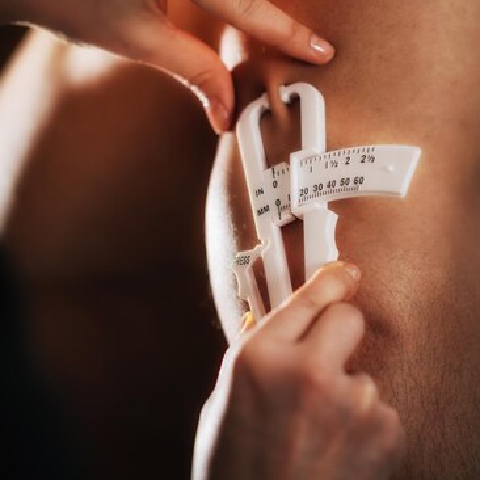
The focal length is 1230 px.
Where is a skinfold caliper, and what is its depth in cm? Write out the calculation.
Location: (307, 192)
Edges: (241, 297), (323, 97)
Size in pixels = sqrt((323 - 241)^2 + (297 - 97)^2) = 216 px
Real size ≈ 10.3 cm
Distance from the camera = focal length * real size / size in pixels = 1230 * 10.3 / 216 = 58.7 cm
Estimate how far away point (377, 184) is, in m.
0.585
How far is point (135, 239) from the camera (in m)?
0.781
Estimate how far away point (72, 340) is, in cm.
82.4
